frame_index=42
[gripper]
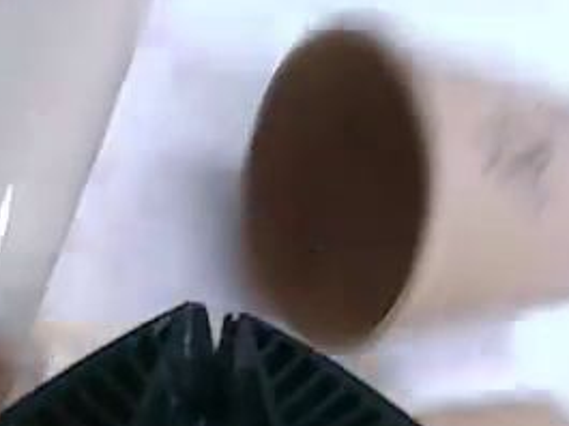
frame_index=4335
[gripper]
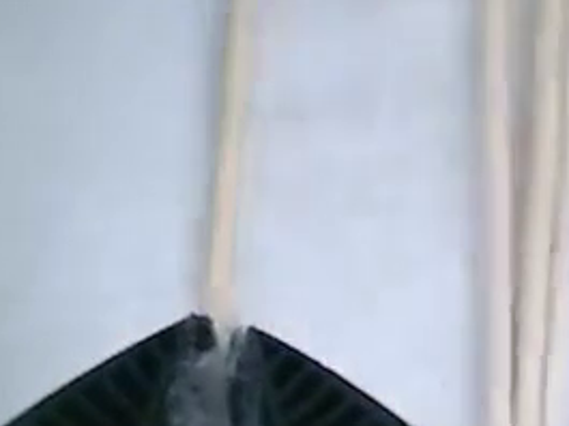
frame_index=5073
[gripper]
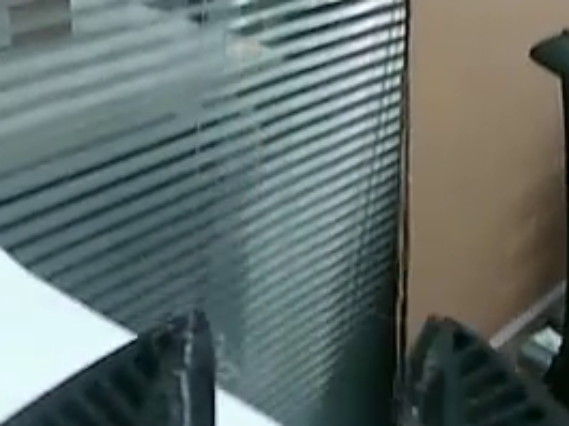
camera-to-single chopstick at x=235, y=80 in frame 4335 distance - 20.4 cm.
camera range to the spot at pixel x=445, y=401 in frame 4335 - 22.9 cm.
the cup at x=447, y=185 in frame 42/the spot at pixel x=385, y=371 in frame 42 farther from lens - The spot at pixel x=385, y=371 in frame 42.
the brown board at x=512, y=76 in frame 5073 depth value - 126.7 cm.
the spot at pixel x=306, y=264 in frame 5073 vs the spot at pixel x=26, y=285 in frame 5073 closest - The spot at pixel x=26, y=285 in frame 5073.
